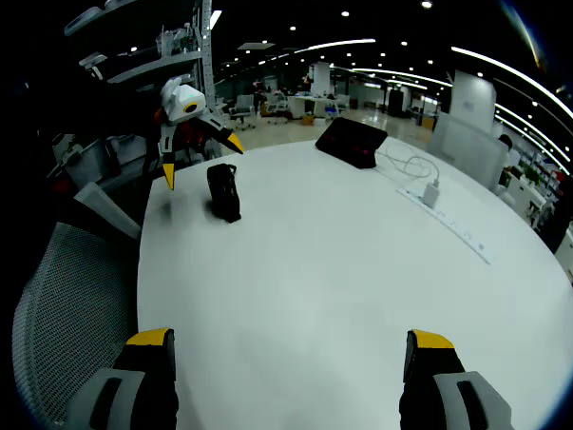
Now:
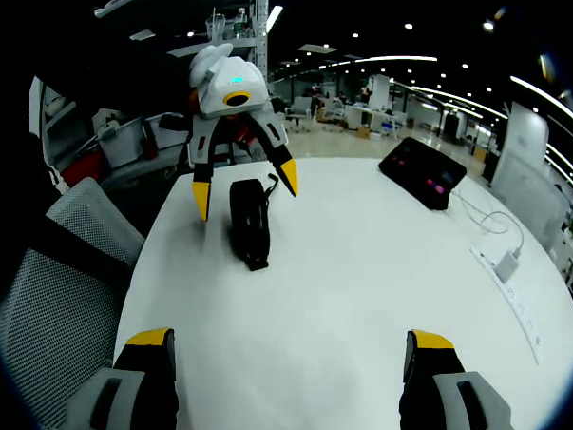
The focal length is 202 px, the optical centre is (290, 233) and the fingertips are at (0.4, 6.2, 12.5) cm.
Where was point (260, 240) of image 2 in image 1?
[233, 201]
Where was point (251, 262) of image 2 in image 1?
[229, 217]
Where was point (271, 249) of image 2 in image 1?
[241, 209]
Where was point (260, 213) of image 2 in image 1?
[231, 183]
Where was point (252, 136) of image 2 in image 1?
[207, 137]
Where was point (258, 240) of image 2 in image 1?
[232, 201]
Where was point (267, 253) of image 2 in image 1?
[239, 209]
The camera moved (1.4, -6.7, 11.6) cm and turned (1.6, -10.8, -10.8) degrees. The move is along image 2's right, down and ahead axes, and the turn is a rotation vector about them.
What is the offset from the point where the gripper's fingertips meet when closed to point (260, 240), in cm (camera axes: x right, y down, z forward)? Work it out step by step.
In image 1: (233, 201)
Lens distortion: too large to triangulate
Depth by eye ≈ 24.0 cm
Right of the camera = (x − centre x) × depth ÷ focal length = (260 − 290) × 24.0 ÷ 202 = -3.6 cm
Down from the camera = (y − centre y) × depth ÷ focal length = (240 − 233) × 24.0 ÷ 202 = 0.8 cm
Offset = (right, down, depth) − fingertips = (-3.6, 0.8, 24.0) − (0.4, 6.2, 12.5) = (-4.0, -5.4, 11.5) cm
Would the fingertips close on that exact spot? no
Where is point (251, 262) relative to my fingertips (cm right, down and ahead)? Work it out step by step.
In image 1: (229, 217)
Lens distortion: small
Corrected for the turn = (229, 217) rotated by (-1.6, 10.8, 10.8) degrees = (272, 216)
Disparity in y = 216 − 262 = -46 px
Pixels from centre = 216 − 233 = -17 px
Depth = (focal length × move down − pixels from centre × move ahead) ÷ disparity = (202 × (-6.7) − (-17) × 11.6) ÷ (-46) = (-1353.4 − (-197.2)) ÷ (-46) = -1156.2 ÷ (-46) = 25.1 cm
Right of the camera = (x − centre x) × depth ÷ focal length = (251 − 290) × 25.1 ÷ 202 = -4.8 cm
Down from the camera = (y − centre y) × depth ÷ focal length = (262 − 233) × 25.1 ÷ 202 = 3.6 cm
Offset = (right, down, depth) − fingertips = (-4.8, 3.6, 25.1) − (0.4, 6.2, 12.5) = (-5.2, -2.6, 12.6) cm
Would the fingertips close on that exact spot? no
